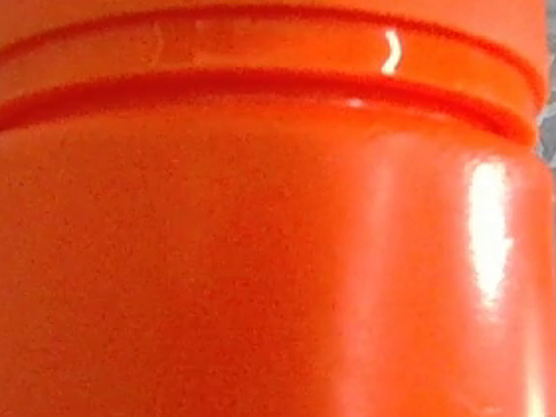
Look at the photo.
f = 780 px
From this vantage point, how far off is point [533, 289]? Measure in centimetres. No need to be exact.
5 cm, roughly.
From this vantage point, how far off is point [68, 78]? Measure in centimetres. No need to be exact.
5 cm, roughly.
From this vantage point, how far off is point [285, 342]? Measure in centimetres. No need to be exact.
4 cm, roughly.
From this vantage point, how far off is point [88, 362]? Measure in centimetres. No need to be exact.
4 cm, roughly.
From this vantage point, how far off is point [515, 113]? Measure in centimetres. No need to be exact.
6 cm, roughly.
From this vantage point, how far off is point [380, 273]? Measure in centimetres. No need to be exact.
5 cm, roughly.
